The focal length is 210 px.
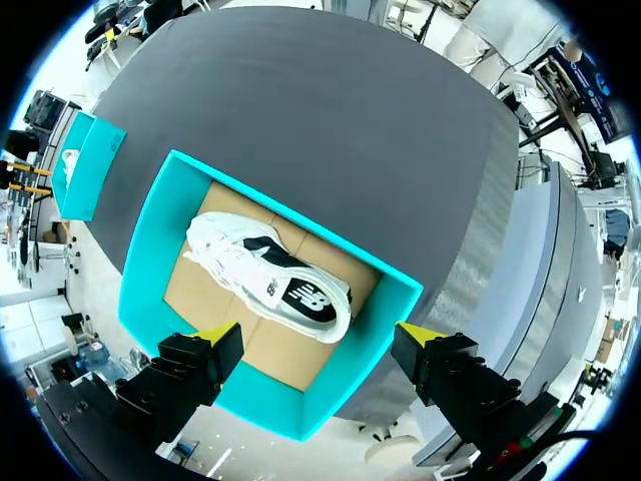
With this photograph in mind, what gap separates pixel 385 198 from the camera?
1.175 ft

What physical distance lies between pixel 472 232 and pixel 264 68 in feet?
1.954

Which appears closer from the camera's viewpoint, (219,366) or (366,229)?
(219,366)

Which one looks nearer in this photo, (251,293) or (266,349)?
(251,293)

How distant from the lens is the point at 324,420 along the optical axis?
0.225 meters

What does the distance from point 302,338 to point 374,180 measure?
0.310 meters

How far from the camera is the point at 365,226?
35.9cm

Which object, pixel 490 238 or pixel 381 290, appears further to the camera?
pixel 490 238

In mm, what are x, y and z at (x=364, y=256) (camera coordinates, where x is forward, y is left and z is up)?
(217, -47, -11)

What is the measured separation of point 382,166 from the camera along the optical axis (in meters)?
0.358

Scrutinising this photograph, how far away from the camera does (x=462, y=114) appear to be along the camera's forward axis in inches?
14.02

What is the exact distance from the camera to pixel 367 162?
1.176 feet

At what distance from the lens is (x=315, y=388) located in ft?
1.045

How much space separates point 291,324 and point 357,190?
24.3 centimetres

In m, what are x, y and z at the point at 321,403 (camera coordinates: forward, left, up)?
(0.263, -0.003, -0.245)

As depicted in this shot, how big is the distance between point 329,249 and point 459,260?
266 millimetres

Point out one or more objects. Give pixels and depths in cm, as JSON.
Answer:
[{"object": "cardboard floor", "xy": [201, 302], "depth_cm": 35.7}]

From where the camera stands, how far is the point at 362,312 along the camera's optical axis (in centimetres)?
34.4
